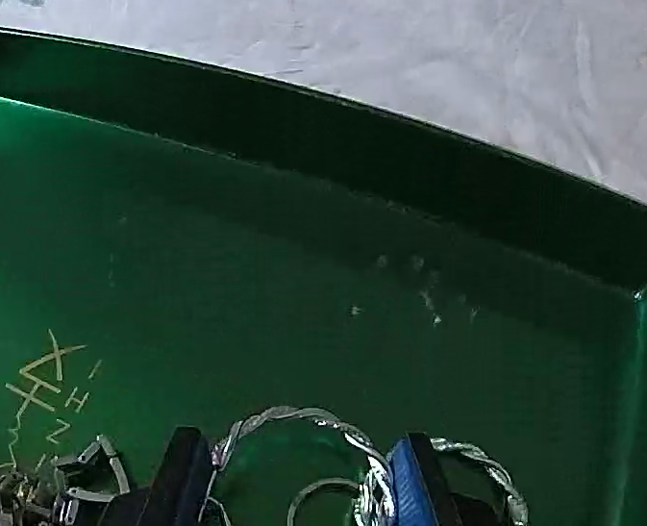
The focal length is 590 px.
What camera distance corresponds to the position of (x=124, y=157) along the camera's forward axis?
0.592ft

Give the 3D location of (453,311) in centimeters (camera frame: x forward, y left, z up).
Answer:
(15.5, -3.5, -1.3)

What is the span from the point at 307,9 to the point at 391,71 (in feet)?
0.194

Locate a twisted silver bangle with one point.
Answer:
[288,418]

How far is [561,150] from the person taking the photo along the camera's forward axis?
0.199 meters

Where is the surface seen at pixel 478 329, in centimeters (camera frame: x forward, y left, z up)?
(15.2, -4.1, -1.7)

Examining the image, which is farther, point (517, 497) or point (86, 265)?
point (86, 265)

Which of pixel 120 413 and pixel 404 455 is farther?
pixel 120 413

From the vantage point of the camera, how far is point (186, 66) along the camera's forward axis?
0.537 ft

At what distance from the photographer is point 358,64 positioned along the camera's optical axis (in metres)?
0.220

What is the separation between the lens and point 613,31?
0.271m

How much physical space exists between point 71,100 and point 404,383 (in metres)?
0.144

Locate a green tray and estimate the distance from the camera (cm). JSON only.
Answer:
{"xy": [308, 98], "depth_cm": 15.8}

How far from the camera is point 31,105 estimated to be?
194 millimetres

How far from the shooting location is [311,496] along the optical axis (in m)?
0.121

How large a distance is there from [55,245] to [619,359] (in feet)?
0.533

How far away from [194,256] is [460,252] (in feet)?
0.243

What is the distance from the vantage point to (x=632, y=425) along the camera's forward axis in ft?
0.444

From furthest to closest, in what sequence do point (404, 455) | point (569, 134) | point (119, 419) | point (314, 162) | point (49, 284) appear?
point (569, 134) > point (314, 162) > point (49, 284) > point (119, 419) > point (404, 455)
